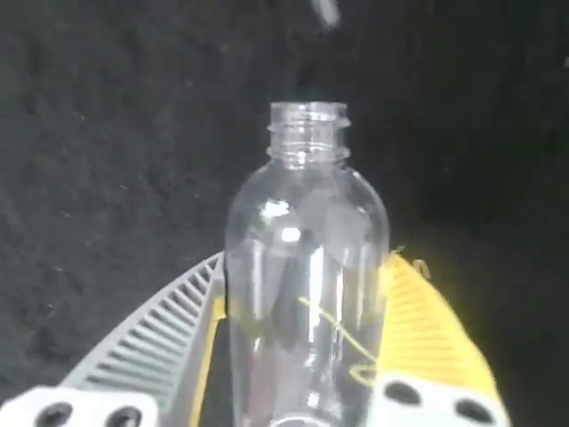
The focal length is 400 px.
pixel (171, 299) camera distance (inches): 4.1
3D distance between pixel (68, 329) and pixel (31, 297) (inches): 0.7
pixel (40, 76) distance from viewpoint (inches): 4.7
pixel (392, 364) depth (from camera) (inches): 3.5
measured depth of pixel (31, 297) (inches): 5.9
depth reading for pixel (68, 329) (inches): 6.2
